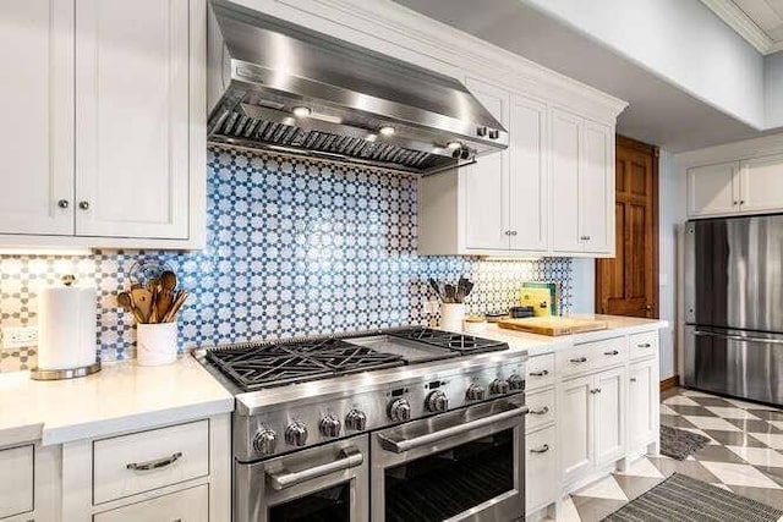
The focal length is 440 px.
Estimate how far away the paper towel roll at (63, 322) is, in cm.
147.9
